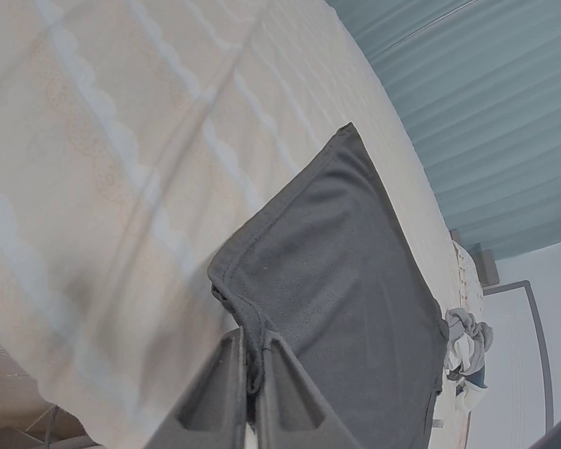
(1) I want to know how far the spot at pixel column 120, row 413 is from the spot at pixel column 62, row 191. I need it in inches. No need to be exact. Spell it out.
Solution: Four inches.
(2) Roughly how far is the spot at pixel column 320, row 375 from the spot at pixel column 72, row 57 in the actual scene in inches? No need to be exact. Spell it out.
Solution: Eleven inches.
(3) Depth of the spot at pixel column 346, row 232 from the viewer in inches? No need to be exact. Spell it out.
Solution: Ten inches.
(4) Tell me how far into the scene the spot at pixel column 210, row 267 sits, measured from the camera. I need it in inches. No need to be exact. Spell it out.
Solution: Six inches.
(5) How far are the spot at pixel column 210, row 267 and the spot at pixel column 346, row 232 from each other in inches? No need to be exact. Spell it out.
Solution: Six inches.
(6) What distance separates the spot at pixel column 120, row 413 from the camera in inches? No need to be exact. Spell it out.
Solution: Three inches.
